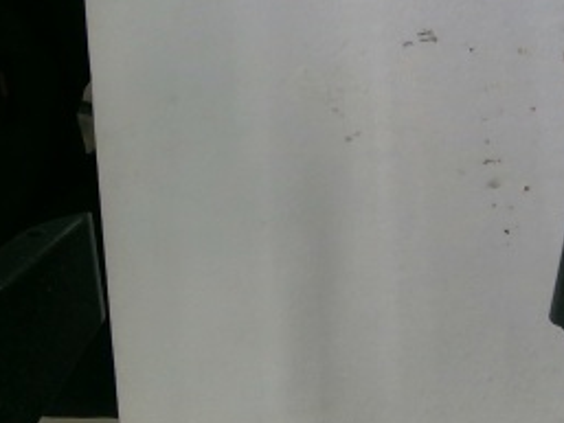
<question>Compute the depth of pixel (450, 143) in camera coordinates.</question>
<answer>About 22.0 centimetres.</answer>
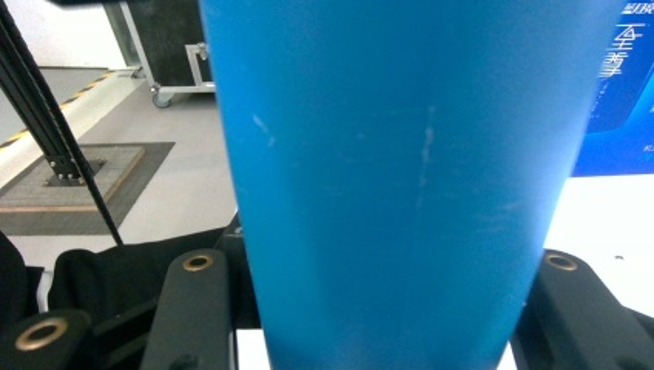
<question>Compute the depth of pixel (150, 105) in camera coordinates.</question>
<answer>About 203.1 centimetres.</answer>
